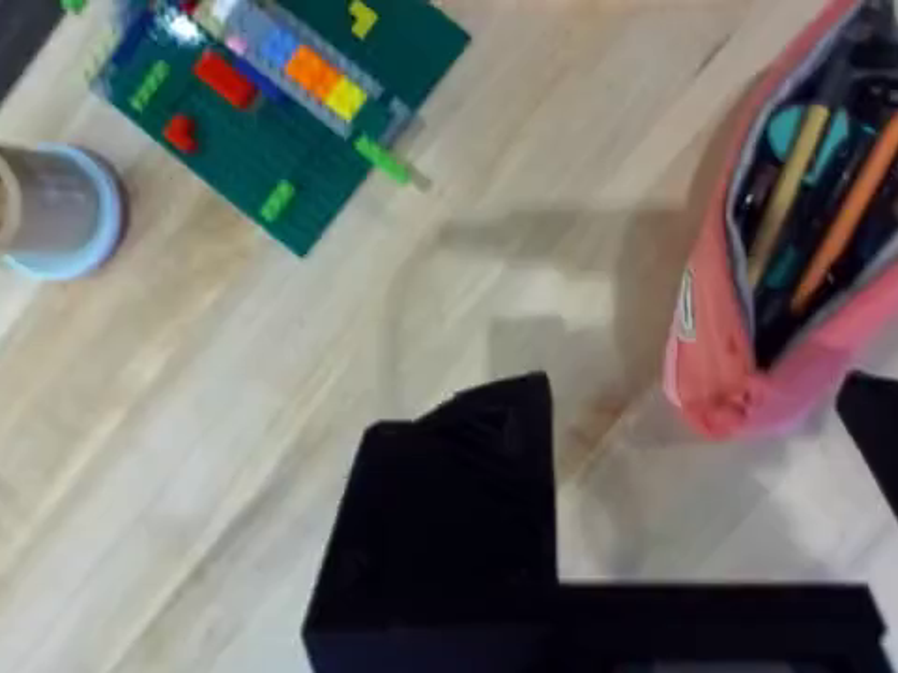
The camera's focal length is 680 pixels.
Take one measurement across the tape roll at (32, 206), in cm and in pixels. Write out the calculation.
Physical span ≈ 7.5 cm
Edges: (29, 276), (40, 146)
Span in pixels = √((40 − 29)² + (276 − 146)²) = 130 px
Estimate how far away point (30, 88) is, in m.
0.406
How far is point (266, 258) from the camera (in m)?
0.398
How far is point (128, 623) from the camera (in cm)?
41.2
